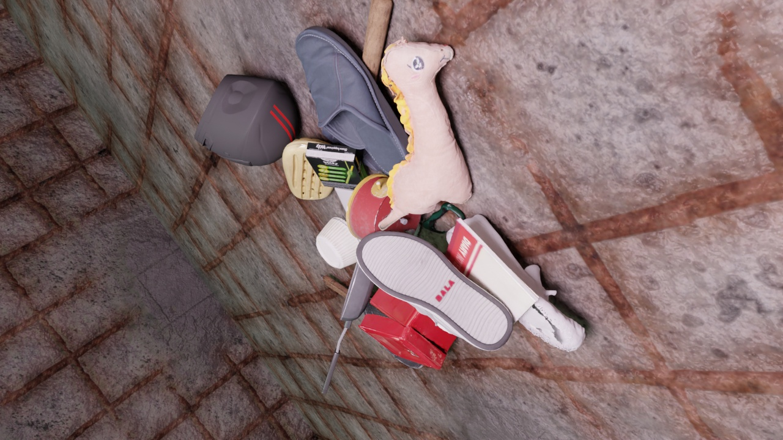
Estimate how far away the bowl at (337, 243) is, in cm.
124.8
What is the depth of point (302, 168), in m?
1.049
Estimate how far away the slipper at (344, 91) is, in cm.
84.0
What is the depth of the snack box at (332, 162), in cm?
96.8
